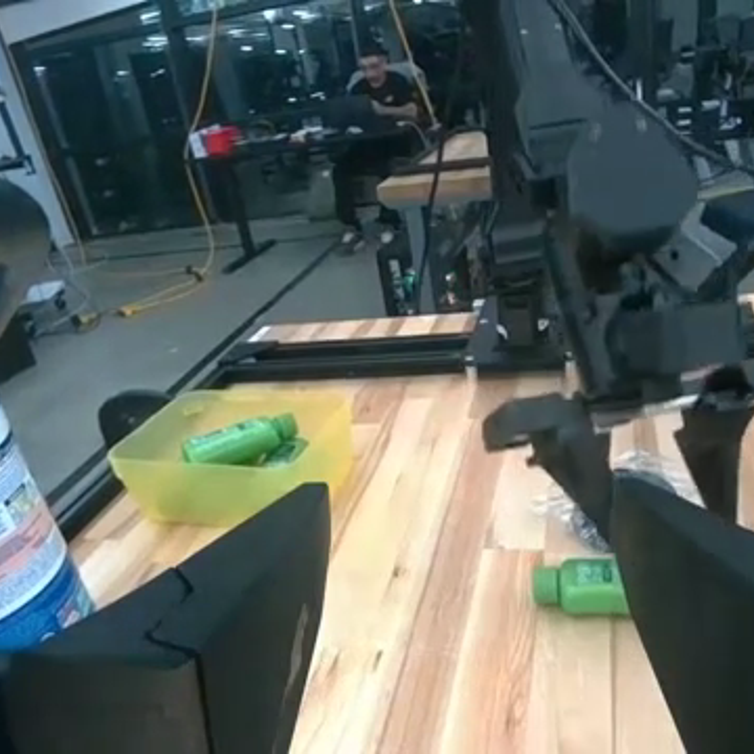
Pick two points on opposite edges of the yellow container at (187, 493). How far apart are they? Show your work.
Real size ~ 20.2 cm
Edge pixels: (109, 457), (350, 457)
Size in the image = 350 - 109 = 241 px
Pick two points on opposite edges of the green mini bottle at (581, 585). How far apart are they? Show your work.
Real size ~ 3.3 cm
Edge pixels: (581, 560), (581, 614)
Size in the image = 614 - 560 = 54 px
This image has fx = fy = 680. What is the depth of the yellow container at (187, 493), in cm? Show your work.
Depth = focal length * real size / size in the image = 680 * 20.2 / 241 = 57.0 cm
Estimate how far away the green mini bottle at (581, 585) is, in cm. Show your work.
Depth = focal length * real size / size in the image = 680 * 3.3 / 54 = 41.6 cm
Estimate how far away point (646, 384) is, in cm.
38.5
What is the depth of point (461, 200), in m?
2.019
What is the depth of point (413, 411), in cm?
70.9
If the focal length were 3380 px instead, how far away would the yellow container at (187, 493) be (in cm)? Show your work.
Depth = focal length * real size / size in the image = 3380 * 20.2 / 241 = 283.3 cm
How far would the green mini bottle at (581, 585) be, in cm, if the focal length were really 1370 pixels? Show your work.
Depth = focal length * real size / size in the image = 1370 * 3.3 / 54 = 83.7 cm
